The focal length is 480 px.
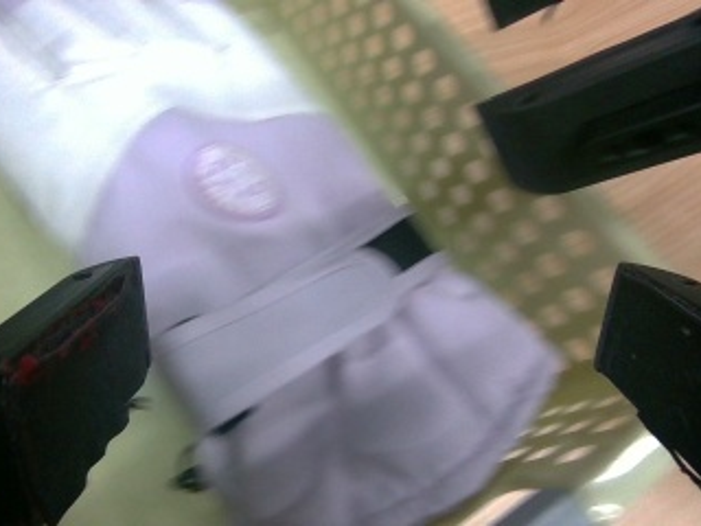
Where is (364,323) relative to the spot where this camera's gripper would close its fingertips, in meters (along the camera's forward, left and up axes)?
(0.021, 0.000, -0.009)

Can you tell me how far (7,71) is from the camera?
149 mm

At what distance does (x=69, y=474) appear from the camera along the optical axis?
0.063 meters

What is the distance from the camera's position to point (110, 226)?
13.4 centimetres

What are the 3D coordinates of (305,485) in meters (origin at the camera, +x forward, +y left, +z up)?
(0.125, 0.012, -0.059)

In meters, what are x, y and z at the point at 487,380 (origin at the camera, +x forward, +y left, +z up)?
(0.144, -0.041, -0.035)

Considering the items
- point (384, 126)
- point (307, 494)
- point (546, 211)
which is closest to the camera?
point (307, 494)

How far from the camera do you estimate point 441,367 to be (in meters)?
0.141

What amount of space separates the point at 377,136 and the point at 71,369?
19.4cm

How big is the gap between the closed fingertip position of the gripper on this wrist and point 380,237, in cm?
4.3

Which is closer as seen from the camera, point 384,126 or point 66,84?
point 66,84

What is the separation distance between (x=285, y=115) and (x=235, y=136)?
0.023 meters

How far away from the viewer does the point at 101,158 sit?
0.455ft

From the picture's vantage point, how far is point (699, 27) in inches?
3.09

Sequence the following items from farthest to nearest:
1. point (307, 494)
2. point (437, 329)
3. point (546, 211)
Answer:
point (546, 211), point (437, 329), point (307, 494)

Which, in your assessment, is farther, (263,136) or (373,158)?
(373,158)

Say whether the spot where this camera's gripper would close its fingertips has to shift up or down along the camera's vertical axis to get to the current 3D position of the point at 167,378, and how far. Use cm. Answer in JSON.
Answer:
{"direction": "down", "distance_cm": 2.1}

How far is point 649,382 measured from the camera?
0.081m

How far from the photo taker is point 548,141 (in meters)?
0.092

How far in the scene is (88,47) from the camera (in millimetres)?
154

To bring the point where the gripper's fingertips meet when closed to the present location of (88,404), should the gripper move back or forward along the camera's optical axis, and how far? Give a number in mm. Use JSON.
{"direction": "back", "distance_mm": 46}

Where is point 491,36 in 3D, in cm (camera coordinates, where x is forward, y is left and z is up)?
(30.7, -9.0, 14.5)

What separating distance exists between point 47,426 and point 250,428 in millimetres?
68

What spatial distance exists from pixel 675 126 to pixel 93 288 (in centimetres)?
10.2

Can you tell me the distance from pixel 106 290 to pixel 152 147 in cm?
8.2

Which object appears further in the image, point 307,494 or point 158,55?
point 158,55

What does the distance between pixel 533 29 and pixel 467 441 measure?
0.286m
